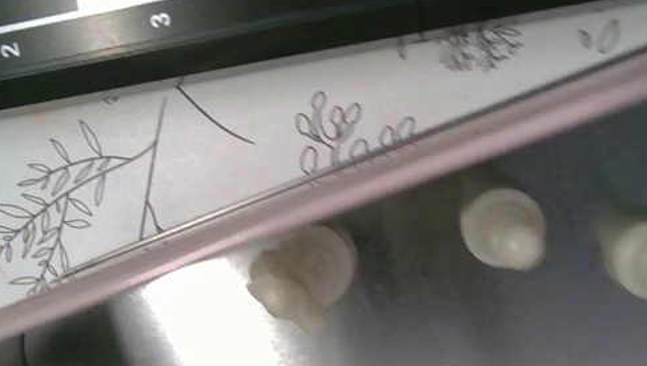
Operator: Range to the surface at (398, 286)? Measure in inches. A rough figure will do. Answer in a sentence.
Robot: The image puts the surface at (398, 286) at a depth of 5in.
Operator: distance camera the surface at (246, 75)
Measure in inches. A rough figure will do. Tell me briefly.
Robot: The camera is separated from the surface at (246, 75) by 5in.
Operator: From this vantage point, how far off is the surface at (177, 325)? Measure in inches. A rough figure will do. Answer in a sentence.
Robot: In camera coordinates, the surface at (177, 325) has a depth of 5in.
